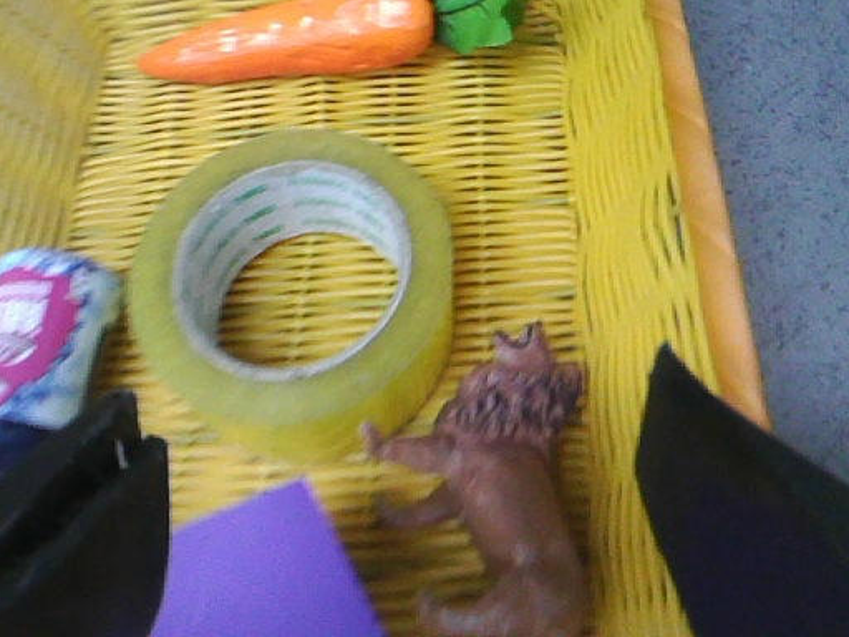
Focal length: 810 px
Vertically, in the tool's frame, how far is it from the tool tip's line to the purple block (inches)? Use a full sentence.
Measured in the wrist cam image, the purple block's vertical distance from the end effector's aim line is 3.4 in down.
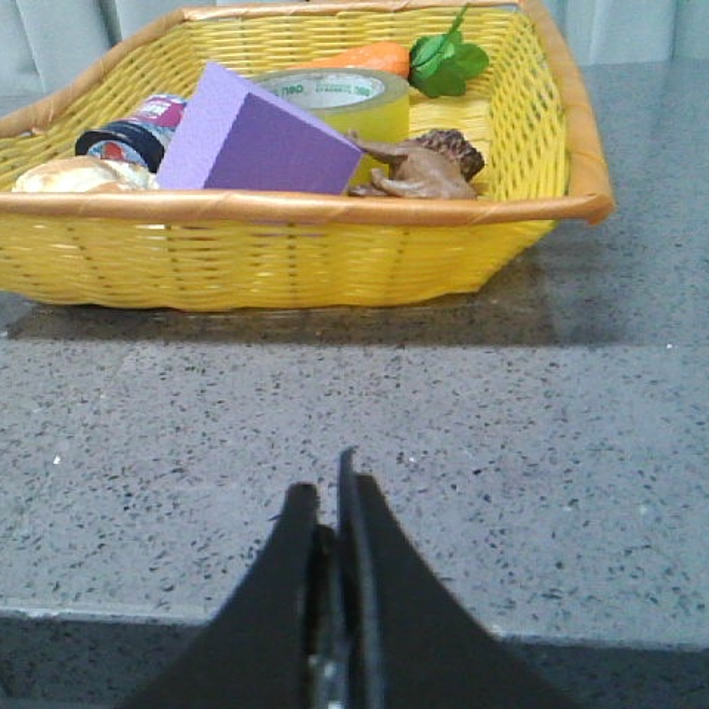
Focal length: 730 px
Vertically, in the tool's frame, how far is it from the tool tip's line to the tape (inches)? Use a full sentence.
Measured in the wrist cam image, the tape's vertical distance from the end effector's aim line is 2.0 in up.
